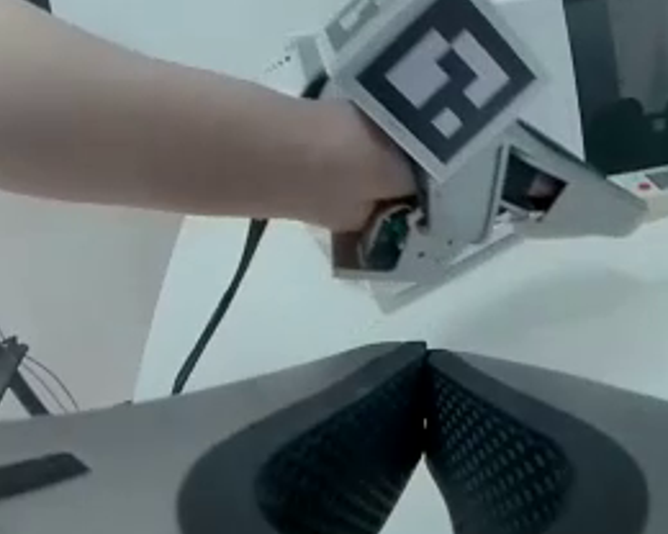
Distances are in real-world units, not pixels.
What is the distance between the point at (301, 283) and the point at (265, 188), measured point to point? 306 mm
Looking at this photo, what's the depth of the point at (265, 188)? 184 mm
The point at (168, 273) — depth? 642 mm
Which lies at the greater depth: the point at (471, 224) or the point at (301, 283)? the point at (301, 283)
